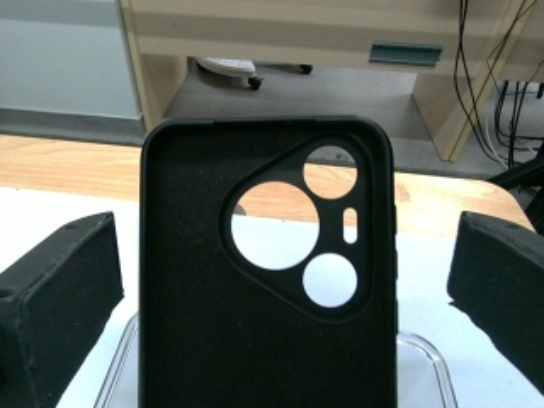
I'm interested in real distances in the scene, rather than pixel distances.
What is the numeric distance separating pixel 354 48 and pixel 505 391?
1177 mm

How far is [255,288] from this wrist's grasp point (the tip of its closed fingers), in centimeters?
2.3

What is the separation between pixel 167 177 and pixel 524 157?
1.641 meters

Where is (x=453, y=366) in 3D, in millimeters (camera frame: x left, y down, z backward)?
(-90, 81, -189)

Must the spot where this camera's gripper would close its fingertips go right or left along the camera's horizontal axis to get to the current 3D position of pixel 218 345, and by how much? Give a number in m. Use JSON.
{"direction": "left", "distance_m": 0.020}

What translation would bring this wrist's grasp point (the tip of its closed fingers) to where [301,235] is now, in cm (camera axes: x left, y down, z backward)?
(-1.7, 1.5, -13.8)

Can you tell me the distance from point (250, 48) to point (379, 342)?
1.244 m

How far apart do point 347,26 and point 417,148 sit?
59.7cm

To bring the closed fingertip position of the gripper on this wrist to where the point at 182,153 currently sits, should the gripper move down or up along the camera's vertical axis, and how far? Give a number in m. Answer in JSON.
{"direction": "up", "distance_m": 0.023}

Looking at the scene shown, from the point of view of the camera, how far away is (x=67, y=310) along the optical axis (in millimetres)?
65

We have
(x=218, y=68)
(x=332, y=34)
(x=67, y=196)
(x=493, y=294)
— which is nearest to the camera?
(x=493, y=294)

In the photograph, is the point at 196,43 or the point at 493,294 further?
the point at 196,43

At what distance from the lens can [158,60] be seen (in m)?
1.458

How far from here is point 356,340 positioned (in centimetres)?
11.6

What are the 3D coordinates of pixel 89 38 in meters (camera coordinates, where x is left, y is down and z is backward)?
(0.614, -0.557, -1.202)

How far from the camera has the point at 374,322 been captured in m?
0.116

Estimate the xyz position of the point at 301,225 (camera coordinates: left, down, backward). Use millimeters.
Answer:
(-20, 15, -258)

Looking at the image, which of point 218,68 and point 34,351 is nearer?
point 34,351

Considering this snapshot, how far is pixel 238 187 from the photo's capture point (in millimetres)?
120

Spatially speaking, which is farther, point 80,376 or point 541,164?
point 541,164

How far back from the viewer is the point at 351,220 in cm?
27.0

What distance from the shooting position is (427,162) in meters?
1.438

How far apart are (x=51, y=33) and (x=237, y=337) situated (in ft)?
4.726

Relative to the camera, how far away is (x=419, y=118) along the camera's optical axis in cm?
169.3

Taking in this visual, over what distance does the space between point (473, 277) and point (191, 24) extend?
129.1 centimetres

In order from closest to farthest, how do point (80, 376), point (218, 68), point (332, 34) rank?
point (80, 376) → point (332, 34) → point (218, 68)

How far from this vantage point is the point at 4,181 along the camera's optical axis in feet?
0.984
